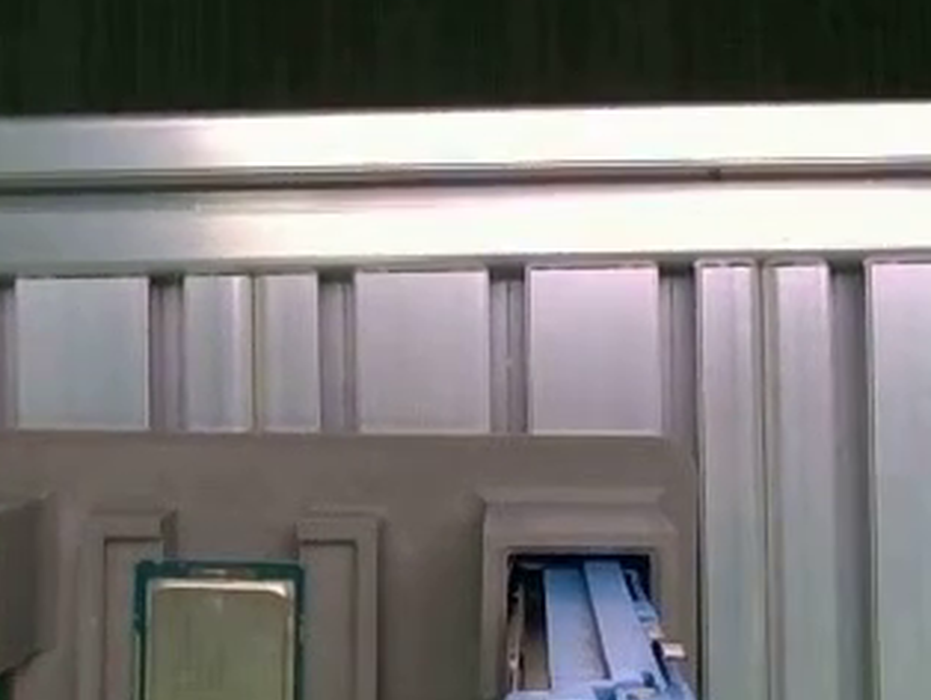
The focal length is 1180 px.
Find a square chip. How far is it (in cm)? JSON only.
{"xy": [217, 624], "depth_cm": 25.2}
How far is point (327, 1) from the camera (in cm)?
107.8
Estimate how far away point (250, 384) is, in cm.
27.3
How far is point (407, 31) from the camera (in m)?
1.077
